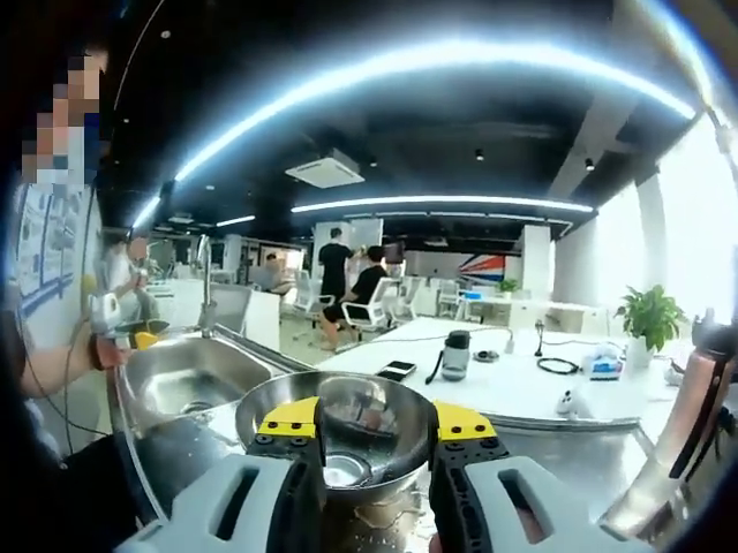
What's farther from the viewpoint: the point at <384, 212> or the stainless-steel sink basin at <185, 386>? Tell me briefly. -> the point at <384, 212>
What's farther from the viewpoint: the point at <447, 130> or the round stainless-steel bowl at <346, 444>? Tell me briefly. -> the point at <447, 130>
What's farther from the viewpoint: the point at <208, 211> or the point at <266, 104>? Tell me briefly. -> the point at <208, 211>
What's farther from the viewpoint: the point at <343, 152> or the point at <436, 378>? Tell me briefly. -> the point at <343, 152>
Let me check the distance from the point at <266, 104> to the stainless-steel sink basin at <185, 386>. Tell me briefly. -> Best guess: 2.70 m.
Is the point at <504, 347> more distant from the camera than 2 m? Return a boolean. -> false
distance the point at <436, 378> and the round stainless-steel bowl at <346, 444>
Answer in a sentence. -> They're about 0.42 m apart.
